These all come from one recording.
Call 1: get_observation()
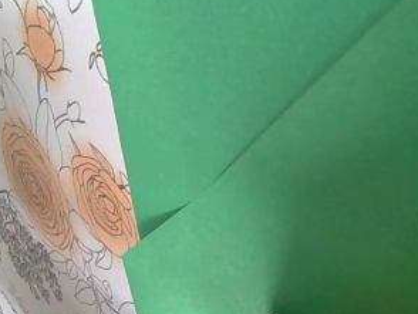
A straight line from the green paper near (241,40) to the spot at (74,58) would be 51mm long.
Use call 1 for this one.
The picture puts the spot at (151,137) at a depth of 99mm.
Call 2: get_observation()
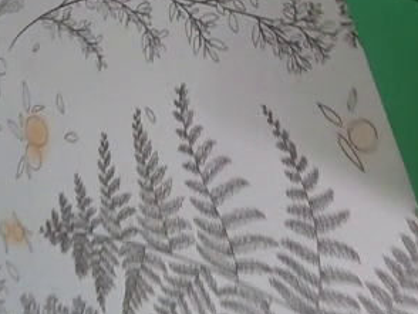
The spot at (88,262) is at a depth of 199mm.
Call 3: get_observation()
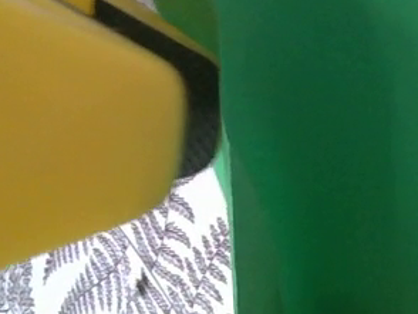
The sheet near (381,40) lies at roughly 90mm from the camera.
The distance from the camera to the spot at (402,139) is 86mm.
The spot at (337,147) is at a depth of 96mm.
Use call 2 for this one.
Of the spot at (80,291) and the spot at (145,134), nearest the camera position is the spot at (145,134).
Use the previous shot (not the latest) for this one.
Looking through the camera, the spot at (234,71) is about 147mm away.
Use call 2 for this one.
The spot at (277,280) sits 148mm from the camera.
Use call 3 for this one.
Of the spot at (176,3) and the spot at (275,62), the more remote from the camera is the spot at (176,3).
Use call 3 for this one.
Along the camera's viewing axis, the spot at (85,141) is 51mm out.
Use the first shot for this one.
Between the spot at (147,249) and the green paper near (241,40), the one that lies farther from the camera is the spot at (147,249).
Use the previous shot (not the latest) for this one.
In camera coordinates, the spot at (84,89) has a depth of 186mm.
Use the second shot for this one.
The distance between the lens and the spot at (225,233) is 157mm.
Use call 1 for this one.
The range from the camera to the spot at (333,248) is 73mm.
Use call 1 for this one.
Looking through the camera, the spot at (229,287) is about 97mm away.
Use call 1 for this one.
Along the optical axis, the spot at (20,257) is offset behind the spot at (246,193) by 125mm.
